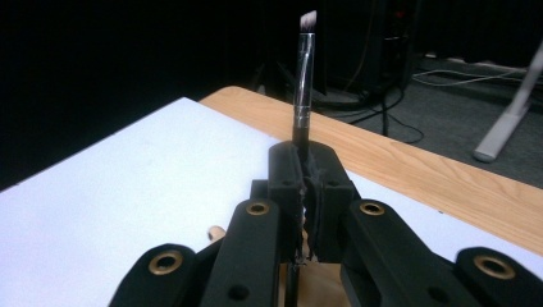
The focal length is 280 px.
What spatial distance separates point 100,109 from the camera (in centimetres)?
86.0

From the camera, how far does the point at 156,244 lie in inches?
9.80

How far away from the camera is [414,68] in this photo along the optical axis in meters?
1.776

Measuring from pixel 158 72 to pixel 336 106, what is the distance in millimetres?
941

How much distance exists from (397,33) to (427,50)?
21.89 inches

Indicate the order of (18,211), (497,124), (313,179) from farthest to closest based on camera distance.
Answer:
(497,124), (18,211), (313,179)

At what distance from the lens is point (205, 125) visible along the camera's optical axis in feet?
1.284

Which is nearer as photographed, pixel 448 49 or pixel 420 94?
pixel 420 94

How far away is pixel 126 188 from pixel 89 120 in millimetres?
673

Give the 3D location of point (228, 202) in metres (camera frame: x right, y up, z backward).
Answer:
(-0.042, -0.049, -0.278)

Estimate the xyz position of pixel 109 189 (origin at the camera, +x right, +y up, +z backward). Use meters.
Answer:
(-0.182, -0.042, -0.313)

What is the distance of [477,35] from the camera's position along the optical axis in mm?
1655

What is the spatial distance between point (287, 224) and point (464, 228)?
215 millimetres

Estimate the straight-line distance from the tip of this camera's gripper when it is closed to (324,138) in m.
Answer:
0.267

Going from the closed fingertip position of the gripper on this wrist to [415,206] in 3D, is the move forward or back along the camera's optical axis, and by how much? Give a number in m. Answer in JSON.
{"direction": "forward", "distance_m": 0.134}

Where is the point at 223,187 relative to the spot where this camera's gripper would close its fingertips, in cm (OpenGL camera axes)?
(-5.9, -3.0, -18.2)

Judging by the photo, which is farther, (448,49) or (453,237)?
(448,49)

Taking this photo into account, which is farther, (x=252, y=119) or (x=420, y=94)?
(x=420, y=94)

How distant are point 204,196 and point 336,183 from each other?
0.230 meters

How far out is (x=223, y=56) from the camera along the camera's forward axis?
121.6cm

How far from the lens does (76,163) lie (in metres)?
0.361

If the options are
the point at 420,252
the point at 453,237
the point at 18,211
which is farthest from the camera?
the point at 18,211

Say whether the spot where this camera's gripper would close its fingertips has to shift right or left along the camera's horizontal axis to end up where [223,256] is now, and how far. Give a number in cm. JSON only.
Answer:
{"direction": "left", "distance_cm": 1.8}

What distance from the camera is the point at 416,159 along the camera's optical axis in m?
0.321

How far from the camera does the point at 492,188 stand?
10.92 inches

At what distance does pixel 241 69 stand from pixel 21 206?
1127 mm

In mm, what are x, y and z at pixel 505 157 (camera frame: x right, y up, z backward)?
(962, -20, -1134)
